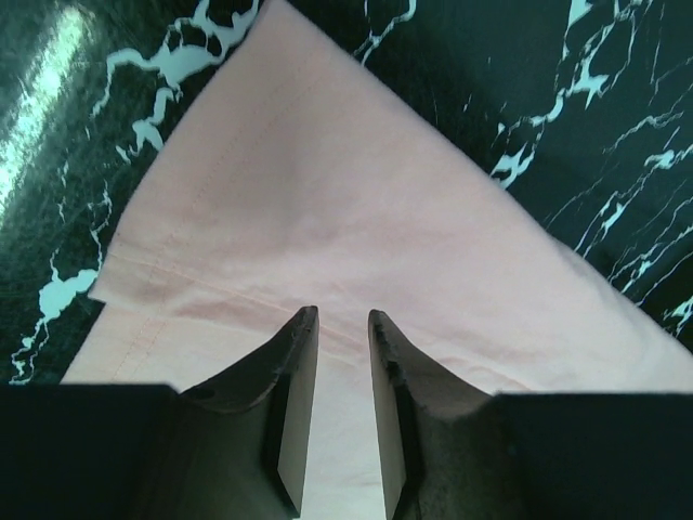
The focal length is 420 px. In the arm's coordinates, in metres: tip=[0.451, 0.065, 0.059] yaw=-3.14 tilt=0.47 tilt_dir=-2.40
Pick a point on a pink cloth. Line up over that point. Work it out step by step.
Pink cloth: pixel (299, 189)
Where the gripper would land: (309, 259)
Offset right in the image ≈ -0.003 m
Offset up in the image ≈ 0.033 m
Image right, in the arm's axes = (cos(yaw), sin(yaw)) = (cos(-3.14), sin(-3.14)) = (-1.000, -0.002)
Image up, in the arm's axes = (-sin(yaw), cos(yaw)) = (0.002, -1.000)
Move = offset right * image right + offset up * image up = -0.003 * (-1.000, -0.002) + 0.033 * (0.002, -1.000) = (0.003, -0.033) m
New position = tip + move = (0.451, 0.065) + (0.003, -0.033) = (0.454, 0.032) m
Length of the move = sqrt(0.003^2 + (-0.033)^2) = 0.033 m
Already lined up (within 0.02 m)? 0.033 >= 0.02, so no
